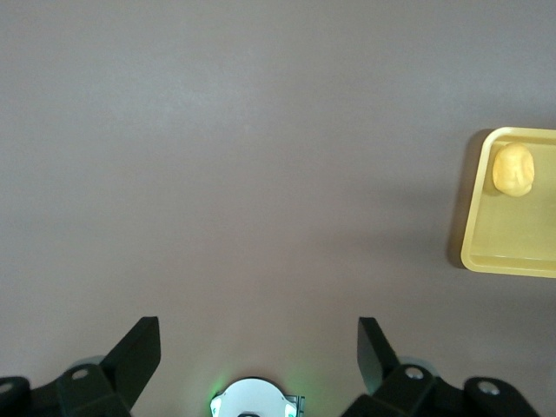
<question>Distance, the surface at <176, 389> to the surface at <349, 169> (millimeters)?</question>
<answer>607 mm.</answer>
<question>Tell me the distance from the viewpoint to the surface at <317, 324>. [millimeters]</question>
<answer>687 mm.</answer>
<question>What's the camera depth reading for the surface at <349, 169> (millimeters)?</question>
<answer>616 mm.</answer>
